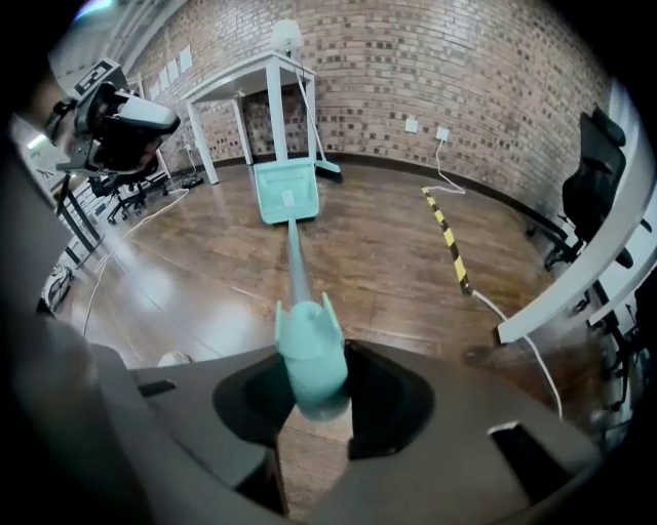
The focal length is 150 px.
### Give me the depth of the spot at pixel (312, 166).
52.2 centimeters.

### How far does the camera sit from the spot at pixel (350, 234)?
54.4 centimeters.

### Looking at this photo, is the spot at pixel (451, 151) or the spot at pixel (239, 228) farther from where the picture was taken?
The spot at pixel (451, 151).

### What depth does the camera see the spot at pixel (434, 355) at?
27.0 centimeters.

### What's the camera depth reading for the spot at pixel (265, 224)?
59.0 centimeters.

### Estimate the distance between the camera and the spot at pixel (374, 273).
42.5 centimeters.

